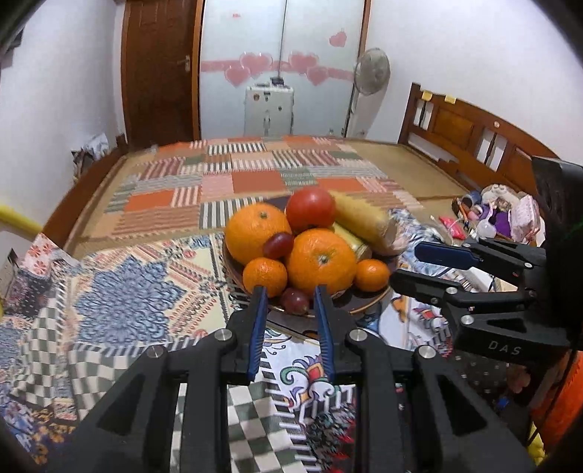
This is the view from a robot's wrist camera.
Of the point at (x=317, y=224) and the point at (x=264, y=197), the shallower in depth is the point at (x=317, y=224).
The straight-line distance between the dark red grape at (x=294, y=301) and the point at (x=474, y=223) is 91.3 cm.
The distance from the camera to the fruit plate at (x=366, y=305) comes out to 18.8 cm.
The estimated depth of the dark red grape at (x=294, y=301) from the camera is 17.5 cm.
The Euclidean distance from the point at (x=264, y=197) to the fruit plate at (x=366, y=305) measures 58.0 cm.
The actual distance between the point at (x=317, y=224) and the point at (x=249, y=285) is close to 8.4 cm.
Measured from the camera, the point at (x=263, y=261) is 18.3 cm away.
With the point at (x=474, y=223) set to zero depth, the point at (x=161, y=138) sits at 143.5 cm.
